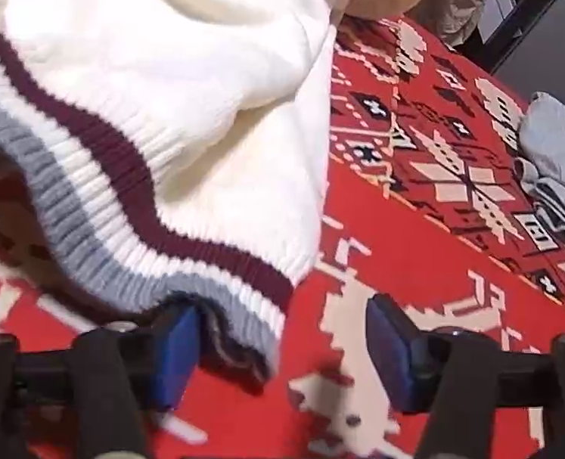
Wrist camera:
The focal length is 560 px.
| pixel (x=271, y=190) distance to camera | 21.7 cm |
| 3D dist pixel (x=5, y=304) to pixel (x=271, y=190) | 11.0 cm |
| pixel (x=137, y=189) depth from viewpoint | 16.5 cm |
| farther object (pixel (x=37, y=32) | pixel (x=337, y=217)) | pixel (x=337, y=217) |
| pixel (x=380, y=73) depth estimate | 39.8 cm |
